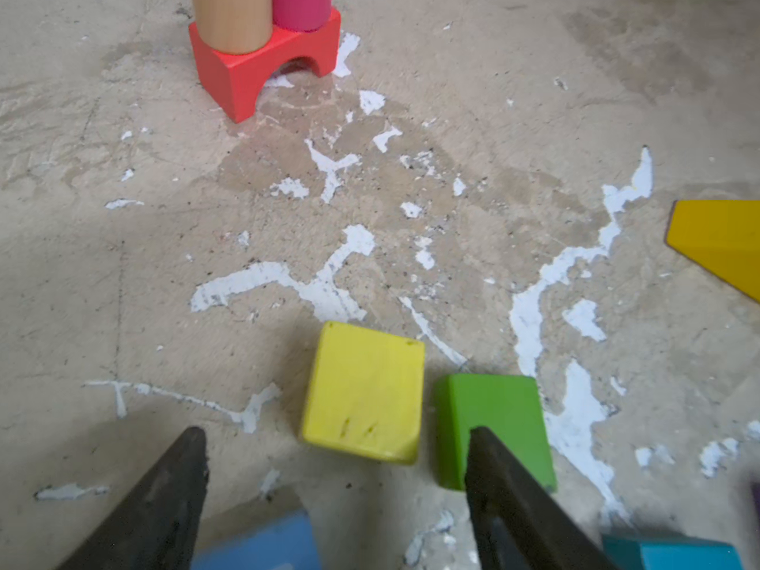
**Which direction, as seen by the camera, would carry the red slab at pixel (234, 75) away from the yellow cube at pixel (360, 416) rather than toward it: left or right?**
Left

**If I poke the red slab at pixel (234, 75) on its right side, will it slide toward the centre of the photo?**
No

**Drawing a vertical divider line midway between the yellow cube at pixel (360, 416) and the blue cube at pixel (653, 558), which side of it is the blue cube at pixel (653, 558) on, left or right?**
Right

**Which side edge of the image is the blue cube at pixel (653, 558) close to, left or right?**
Right

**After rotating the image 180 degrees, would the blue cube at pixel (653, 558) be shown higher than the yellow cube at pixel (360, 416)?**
Yes

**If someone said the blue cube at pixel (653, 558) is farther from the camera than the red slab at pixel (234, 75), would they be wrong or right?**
Wrong

